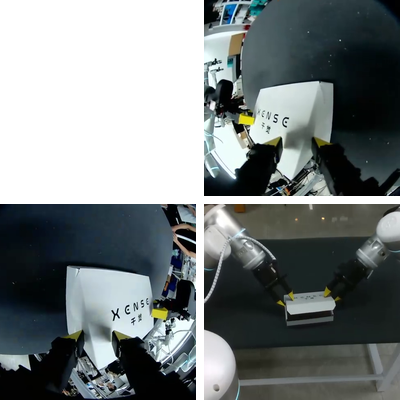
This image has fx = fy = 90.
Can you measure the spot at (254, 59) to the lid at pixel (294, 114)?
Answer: approx. 39.0 cm
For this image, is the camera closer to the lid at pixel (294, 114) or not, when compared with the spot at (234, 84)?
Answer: yes
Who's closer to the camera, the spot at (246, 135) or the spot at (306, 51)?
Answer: the spot at (306, 51)
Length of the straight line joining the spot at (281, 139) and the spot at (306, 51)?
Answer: approx. 16.0 cm
